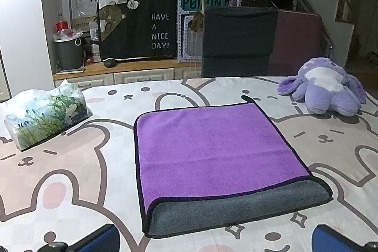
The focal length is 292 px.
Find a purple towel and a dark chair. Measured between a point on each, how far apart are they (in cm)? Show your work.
Purple towel: pixel (217, 147), depth ≈ 54.8 cm
Dark chair: pixel (236, 42), depth ≈ 136.3 cm
Offset across the image ≈ 56.3 cm
Depth offset = 136.3 - 54.8 = 81.5 cm
Straight-line distance = sqrt(offset across the image^2 + depth offset^2) = sqrt(56.3^2 + 81.5^2) = 99.1 cm
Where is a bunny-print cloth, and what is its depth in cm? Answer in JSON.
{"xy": [60, 187], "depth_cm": 44.4}
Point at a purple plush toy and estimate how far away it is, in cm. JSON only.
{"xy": [326, 93], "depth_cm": 65.3}
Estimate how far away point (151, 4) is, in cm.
194.6
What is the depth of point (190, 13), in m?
1.987
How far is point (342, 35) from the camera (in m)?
2.331
